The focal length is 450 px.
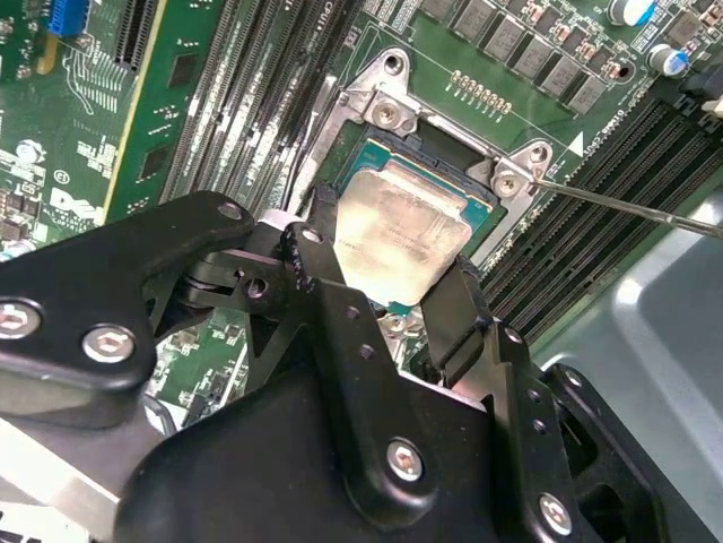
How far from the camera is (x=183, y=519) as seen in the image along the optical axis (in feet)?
0.160

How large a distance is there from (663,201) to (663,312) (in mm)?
39

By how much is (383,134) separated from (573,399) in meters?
0.093

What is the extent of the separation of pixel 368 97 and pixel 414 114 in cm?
1.5

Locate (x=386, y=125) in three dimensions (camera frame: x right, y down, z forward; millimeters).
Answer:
(8, -44, 138)

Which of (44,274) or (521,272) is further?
(521,272)

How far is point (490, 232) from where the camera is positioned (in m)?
0.163

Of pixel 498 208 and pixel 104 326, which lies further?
pixel 498 208

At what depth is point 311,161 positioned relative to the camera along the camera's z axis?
149 mm

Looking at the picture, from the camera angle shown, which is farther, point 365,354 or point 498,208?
point 498,208

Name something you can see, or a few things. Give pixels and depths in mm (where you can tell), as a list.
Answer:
- cpu (401, 232): 142 mm
- thin wire lever (633, 210)

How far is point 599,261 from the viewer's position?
170 millimetres

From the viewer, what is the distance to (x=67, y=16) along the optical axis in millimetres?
119

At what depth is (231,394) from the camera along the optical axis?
0.715ft

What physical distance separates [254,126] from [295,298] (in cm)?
7.1

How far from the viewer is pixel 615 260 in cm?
16.8

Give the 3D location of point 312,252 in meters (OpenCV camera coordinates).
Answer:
(-0.011, -0.004, 0.106)

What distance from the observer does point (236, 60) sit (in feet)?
0.429
